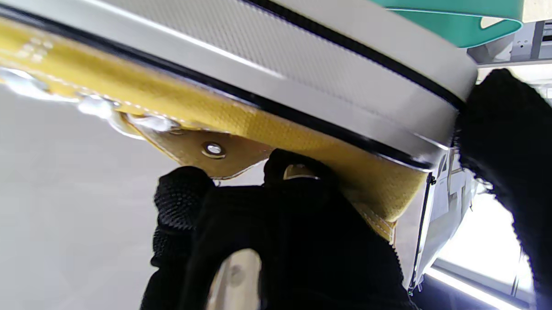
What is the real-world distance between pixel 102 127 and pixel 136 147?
50 mm

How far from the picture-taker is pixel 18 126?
0.305m

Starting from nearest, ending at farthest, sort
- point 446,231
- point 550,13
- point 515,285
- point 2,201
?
1. point 2,201
2. point 550,13
3. point 446,231
4. point 515,285

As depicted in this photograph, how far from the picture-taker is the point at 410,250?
107.6cm

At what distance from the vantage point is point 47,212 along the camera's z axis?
32.1 centimetres

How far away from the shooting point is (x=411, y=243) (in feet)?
3.519

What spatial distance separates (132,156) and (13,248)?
168 millimetres

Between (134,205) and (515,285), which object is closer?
(134,205)

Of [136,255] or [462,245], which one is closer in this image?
[136,255]

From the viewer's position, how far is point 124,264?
381 mm

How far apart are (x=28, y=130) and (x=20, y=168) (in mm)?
46

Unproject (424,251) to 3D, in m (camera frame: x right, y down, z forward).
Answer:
(0.765, 0.497, 1.251)

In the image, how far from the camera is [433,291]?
105.00 inches

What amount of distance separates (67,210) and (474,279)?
3.696 meters

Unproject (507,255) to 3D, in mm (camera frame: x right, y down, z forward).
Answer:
(2381, 1035, 2447)

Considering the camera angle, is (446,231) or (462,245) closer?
(446,231)

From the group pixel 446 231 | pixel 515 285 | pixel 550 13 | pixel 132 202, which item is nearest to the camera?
pixel 132 202

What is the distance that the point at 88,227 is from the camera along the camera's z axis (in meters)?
0.349

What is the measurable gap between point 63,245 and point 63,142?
134 millimetres

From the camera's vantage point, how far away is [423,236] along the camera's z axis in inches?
46.88

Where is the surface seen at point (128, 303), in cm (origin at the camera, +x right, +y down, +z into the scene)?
(-22.5, 22.8, 38.8)

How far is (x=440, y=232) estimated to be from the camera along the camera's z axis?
1.411 metres

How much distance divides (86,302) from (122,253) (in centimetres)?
7.4
